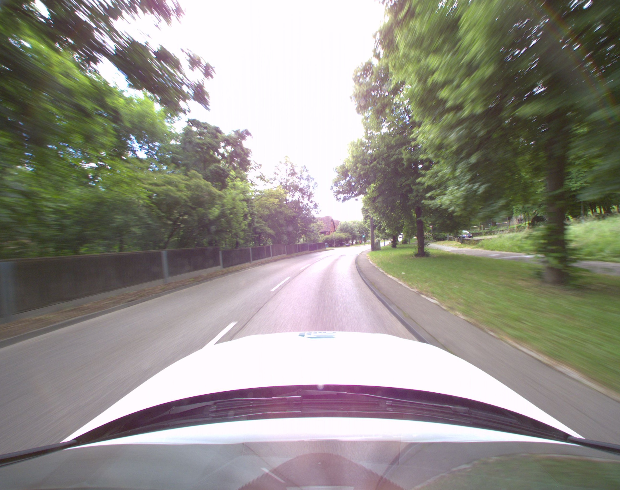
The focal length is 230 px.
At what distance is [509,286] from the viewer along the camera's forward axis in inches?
222

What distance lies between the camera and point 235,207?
11.9 meters

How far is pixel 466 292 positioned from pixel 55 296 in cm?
888

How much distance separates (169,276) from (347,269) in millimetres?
8424

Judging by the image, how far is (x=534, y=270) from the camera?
5.84 meters

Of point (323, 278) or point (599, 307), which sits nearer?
point (599, 307)

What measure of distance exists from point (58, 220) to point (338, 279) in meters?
9.52

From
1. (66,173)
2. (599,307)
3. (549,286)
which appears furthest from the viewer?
(66,173)

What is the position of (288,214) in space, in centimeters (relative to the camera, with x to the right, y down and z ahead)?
(-260, -288, 2304)

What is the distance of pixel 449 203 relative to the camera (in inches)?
291

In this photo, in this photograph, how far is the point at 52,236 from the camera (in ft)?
22.5

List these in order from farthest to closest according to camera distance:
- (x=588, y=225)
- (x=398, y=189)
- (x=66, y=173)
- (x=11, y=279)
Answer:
(x=588, y=225) > (x=398, y=189) > (x=66, y=173) > (x=11, y=279)

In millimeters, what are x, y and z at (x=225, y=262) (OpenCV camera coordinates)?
(-4779, 989, 12457)

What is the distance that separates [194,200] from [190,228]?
3.01 meters

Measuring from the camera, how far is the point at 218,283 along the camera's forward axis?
9.14 m

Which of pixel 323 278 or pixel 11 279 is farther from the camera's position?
pixel 323 278

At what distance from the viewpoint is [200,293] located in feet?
24.3

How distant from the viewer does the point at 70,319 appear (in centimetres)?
462

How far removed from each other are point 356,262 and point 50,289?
48.2 ft

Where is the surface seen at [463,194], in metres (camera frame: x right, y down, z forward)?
(4.23, -1.37, 6.57)

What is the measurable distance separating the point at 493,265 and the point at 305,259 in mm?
14302

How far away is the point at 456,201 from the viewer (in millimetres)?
6700

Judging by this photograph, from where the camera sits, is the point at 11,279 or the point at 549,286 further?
the point at 549,286
